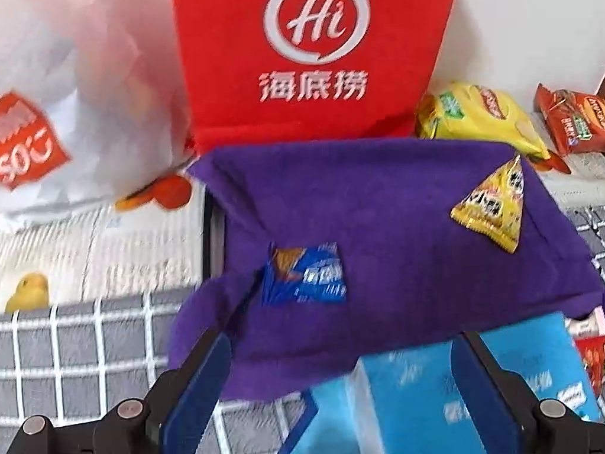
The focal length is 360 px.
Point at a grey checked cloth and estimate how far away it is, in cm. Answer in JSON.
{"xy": [51, 392], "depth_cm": 19.0}
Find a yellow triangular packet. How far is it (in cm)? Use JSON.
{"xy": [495, 202], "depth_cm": 31.6}
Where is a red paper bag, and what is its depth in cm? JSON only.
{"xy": [317, 7], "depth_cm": 24.3}
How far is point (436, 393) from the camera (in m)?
0.181
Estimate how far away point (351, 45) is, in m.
0.276
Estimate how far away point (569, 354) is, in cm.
20.2
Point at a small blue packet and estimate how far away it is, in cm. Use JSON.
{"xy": [305, 282], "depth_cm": 26.2}
